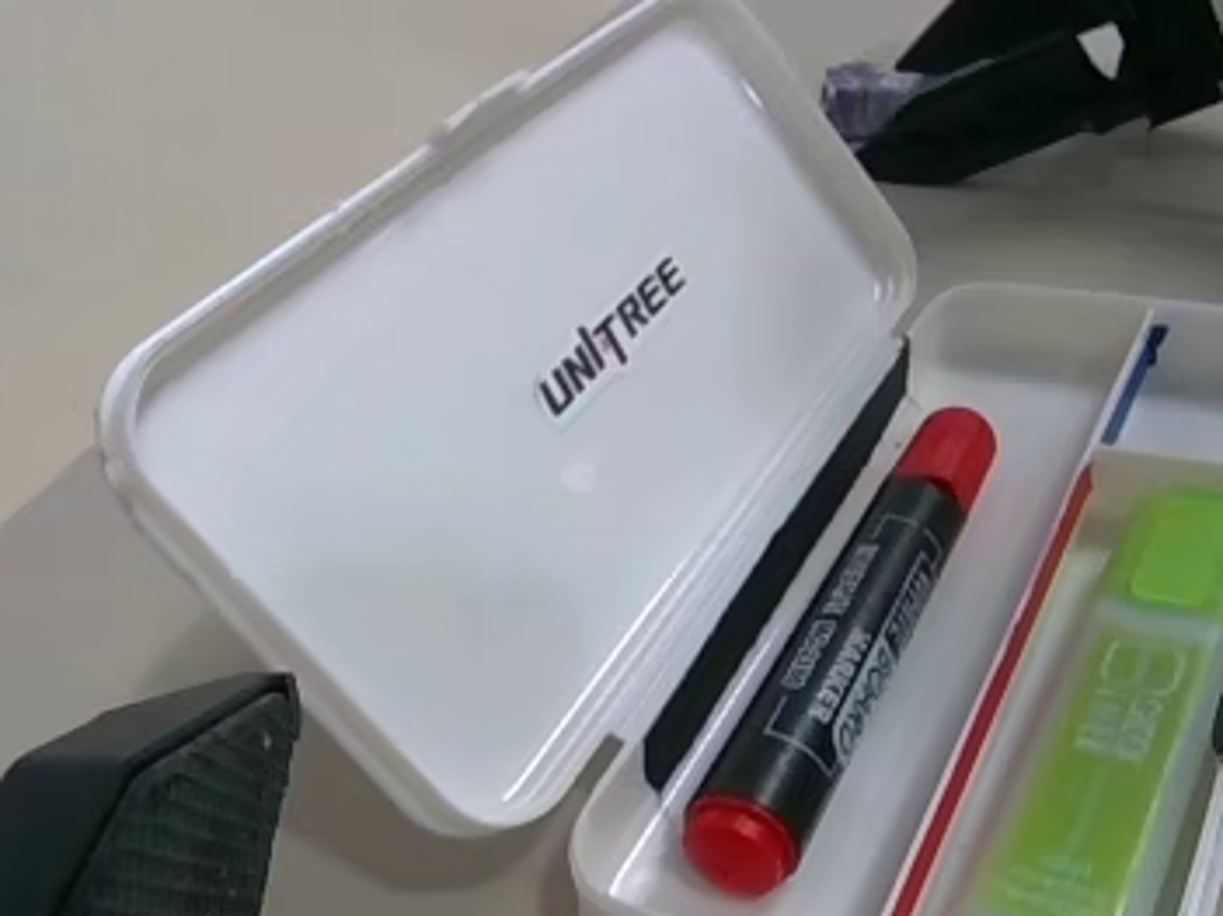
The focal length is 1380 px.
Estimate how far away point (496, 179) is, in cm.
22.6
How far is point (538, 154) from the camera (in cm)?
23.4
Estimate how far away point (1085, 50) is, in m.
0.349
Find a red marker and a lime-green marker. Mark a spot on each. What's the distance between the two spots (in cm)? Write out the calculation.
Red marker: at (844, 653), depth ≈ 22.8 cm
Lime-green marker: at (1109, 743), depth ≈ 20.6 cm
Difference across the image ≈ 3.9 cm
Depth difference = 22.8 − 20.6 = 2.2 cm
Straight-line distance = √(difference across the image² + depth difference²) = √(3.9² + 2.2²) = 4.5 cm
